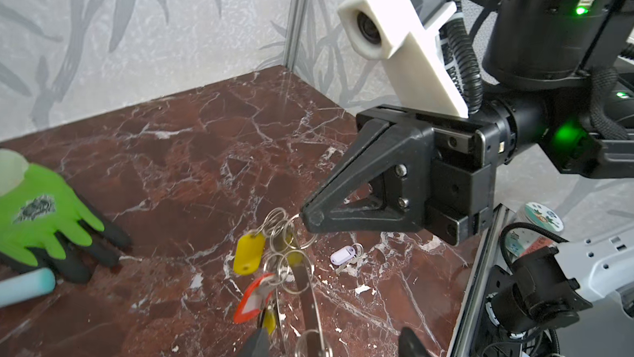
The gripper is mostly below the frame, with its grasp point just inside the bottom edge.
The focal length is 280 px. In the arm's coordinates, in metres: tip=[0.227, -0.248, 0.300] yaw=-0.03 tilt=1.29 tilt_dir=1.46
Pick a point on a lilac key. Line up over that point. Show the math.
Lilac key: pixel (343, 256)
Spot straight below the gripper: below the picture
Gap right in the picture ≈ 0.102 m
Gap up in the picture ≈ 0.230 m
Picture right, in the arm's axes = (cos(yaw), sin(yaw)) = (cos(-0.03), sin(-0.03)) = (1.000, -0.030)
Picture up, in the arm's axes = (-sin(yaw), cos(yaw)) = (0.030, 1.000)
Move = gap right × picture right + gap up × picture up = 0.102 × (1.000, -0.030) + 0.230 × (0.030, 1.000) = (0.109, 0.227) m
Target = tip + move = (0.227, -0.248) + (0.109, 0.227) = (0.336, -0.021) m
Length of the move = √(0.109² + 0.227²) = 0.252 m
Lined up already (within 0.02 m)? 0.252 ≥ 0.02, so no
